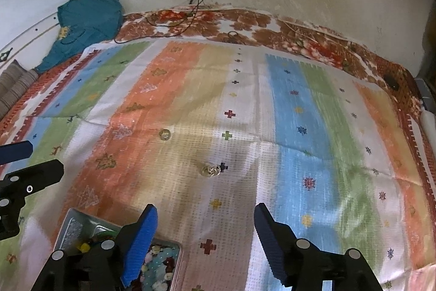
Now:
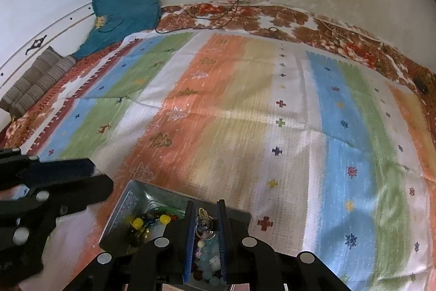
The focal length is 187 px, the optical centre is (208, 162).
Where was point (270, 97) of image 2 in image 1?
[219, 108]
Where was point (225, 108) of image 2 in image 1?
[170, 123]
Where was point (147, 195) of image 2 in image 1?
[91, 221]
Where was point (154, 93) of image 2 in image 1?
[103, 110]
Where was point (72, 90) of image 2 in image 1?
[32, 108]
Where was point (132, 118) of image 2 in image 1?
[80, 138]
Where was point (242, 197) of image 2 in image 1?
[184, 220]
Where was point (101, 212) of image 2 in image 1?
[54, 236]
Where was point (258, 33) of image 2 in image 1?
[216, 39]
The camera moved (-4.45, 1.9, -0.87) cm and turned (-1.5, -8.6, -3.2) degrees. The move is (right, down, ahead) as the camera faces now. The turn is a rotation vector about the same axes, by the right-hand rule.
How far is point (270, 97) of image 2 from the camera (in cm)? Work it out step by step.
In image 1: (219, 108)
Lens distortion: too large to triangulate
Depth ~ 32.9 cm
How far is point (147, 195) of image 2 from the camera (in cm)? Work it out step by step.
In image 1: (91, 221)
Lens distortion: too large to triangulate
Depth ~ 22.0 cm
